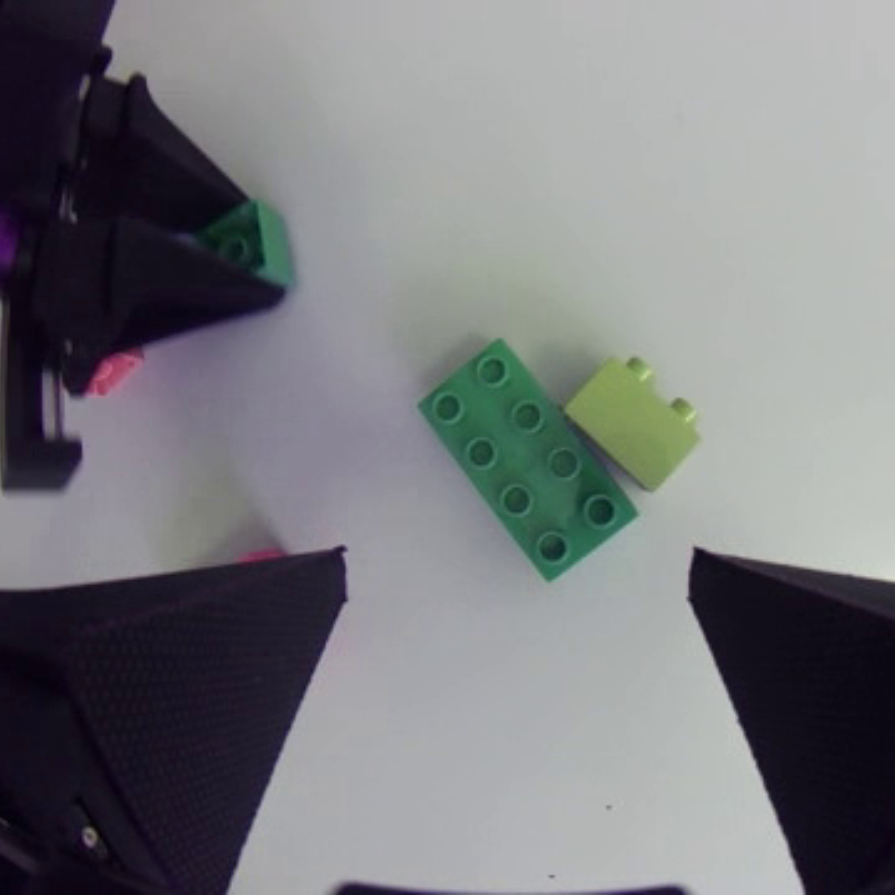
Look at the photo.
Can you see whether the small green brick located at (249, 237) or the large dark green brick located at (525, 463) is farther from the camera?
the small green brick

From the camera, how far is the small lime brick located at (637, 416) in centimeters?
13.8 cm

Can you estimate how far the small lime brick located at (637, 416) is from the small green brick located at (249, 237) in centimeters?
14.7 cm

Along whichever side is longest, how long is the small lime brick located at (637, 416) in centimeters?
3.0 cm

How much jaw opening does the small lime brick located at (637, 416) require in centimeters?
2.0 cm

